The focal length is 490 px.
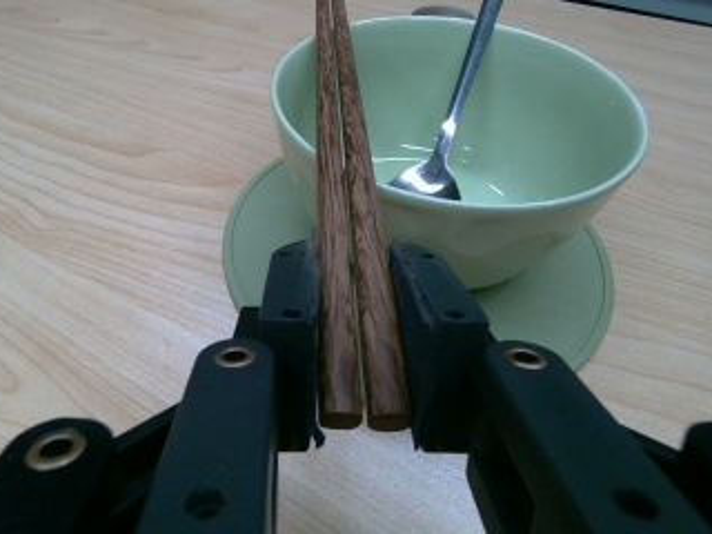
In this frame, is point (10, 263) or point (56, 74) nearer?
point (10, 263)

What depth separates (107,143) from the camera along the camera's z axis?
0.815ft

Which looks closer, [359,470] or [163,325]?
[359,470]

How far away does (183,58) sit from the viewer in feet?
1.041

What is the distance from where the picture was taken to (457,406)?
0.078 meters

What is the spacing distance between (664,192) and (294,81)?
0.627 feet

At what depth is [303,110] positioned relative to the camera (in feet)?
0.597

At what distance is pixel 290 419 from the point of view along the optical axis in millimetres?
77

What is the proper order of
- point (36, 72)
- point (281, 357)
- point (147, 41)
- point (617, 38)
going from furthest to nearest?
1. point (617, 38)
2. point (147, 41)
3. point (36, 72)
4. point (281, 357)

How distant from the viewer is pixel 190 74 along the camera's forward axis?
0.302 m

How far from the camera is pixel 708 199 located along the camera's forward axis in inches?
9.80

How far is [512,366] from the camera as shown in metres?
0.071

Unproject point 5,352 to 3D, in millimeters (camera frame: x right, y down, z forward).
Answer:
(-125, 31, 161)

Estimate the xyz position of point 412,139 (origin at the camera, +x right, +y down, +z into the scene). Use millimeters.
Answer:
(25, -59, 226)

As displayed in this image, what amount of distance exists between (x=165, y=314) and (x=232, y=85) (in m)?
0.178

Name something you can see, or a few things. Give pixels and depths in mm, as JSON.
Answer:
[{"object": "spoon", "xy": [448, 123], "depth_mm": 199}, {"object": "green bowl", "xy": [530, 123], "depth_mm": 205}]

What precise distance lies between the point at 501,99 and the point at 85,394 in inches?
7.80

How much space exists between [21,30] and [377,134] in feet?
1.001
